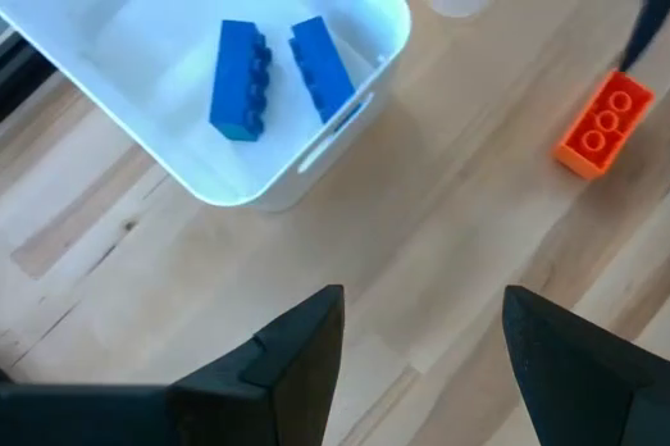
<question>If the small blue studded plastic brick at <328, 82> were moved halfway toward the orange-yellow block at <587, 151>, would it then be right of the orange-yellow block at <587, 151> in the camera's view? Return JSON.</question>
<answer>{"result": "no"}</answer>
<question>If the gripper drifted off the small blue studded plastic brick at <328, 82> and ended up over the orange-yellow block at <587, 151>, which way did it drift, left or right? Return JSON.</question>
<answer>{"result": "right"}</answer>
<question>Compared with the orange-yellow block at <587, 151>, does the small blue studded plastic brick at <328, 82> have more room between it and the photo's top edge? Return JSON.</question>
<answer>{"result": "no"}</answer>
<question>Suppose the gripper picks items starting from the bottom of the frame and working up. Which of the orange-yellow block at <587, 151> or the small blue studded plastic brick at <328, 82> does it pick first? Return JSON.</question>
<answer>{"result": "the orange-yellow block"}</answer>
